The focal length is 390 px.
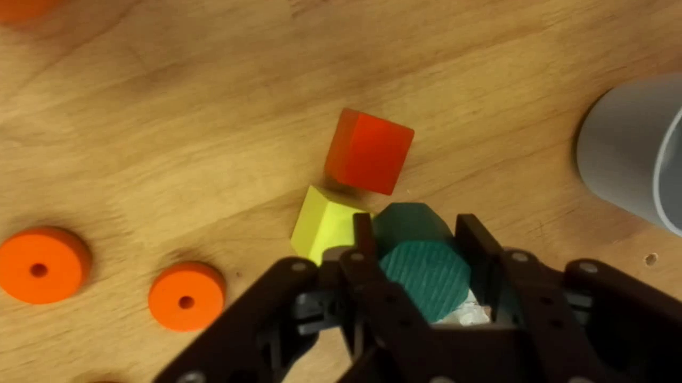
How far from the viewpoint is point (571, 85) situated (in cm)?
22.6

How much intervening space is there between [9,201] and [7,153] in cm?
2.2

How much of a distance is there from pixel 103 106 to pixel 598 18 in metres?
0.26

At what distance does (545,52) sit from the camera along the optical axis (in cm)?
21.7

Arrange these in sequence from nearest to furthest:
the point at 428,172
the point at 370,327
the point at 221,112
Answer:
the point at 370,327 < the point at 221,112 < the point at 428,172

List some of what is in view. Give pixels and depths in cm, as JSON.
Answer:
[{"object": "yellow cube", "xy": [333, 226], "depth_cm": 18.6}, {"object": "orange-red cube", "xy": [375, 151], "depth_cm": 17.5}]

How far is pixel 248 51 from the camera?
18.2cm

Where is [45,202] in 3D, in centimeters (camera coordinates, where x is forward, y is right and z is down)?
(17.9, -13.6, 0.4)

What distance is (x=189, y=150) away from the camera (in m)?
0.19

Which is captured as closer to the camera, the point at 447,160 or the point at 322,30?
the point at 322,30

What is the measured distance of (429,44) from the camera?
0.658ft

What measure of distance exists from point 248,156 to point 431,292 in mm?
109

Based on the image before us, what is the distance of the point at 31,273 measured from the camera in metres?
0.18

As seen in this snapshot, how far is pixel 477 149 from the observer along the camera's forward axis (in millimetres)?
223

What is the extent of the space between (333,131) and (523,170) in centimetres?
11.9

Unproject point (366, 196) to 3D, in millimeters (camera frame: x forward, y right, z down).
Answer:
(214, 13, 1)

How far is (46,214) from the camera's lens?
181 mm

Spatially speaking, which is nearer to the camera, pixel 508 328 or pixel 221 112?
pixel 508 328
